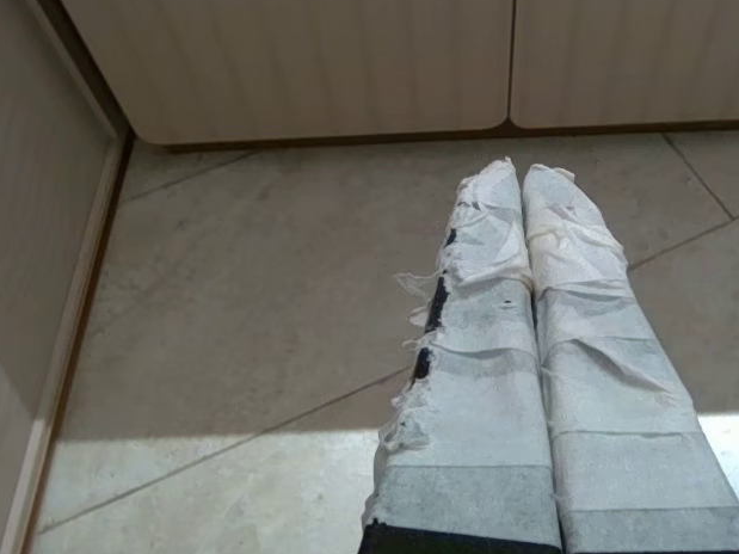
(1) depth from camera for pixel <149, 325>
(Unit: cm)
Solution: Pixel <149, 325> is at a depth of 85 cm.
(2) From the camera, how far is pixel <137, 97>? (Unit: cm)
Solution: The z-distance from the camera to pixel <137, 97> is 84 cm.
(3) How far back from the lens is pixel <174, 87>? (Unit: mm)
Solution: The distance from the camera to pixel <174, 87> is 830 mm.
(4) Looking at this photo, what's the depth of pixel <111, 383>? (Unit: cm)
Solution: Measured from the camera, pixel <111, 383> is 82 cm away.
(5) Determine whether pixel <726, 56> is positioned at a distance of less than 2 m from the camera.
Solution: Yes.
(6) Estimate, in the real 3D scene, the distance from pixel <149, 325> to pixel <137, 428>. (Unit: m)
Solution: The direct distance between pixel <149, 325> and pixel <137, 428> works out to 0.11 m.
